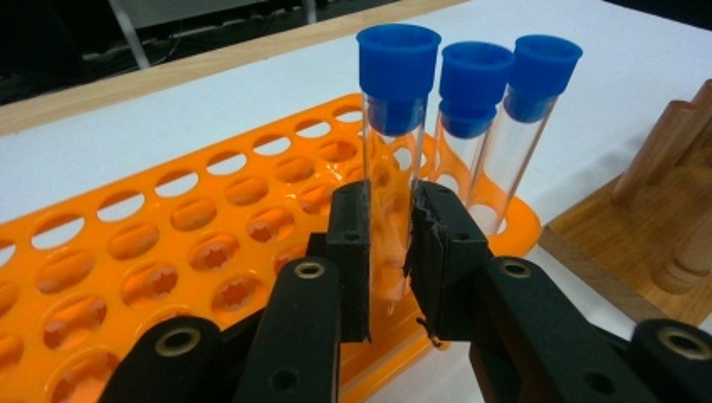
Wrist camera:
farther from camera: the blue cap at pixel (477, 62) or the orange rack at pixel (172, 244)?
the orange rack
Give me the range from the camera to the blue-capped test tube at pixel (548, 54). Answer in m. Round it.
0.09 m
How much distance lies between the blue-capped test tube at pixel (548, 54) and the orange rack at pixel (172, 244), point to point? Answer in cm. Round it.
13 cm
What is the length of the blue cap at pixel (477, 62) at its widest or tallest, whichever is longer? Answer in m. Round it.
0.02 m
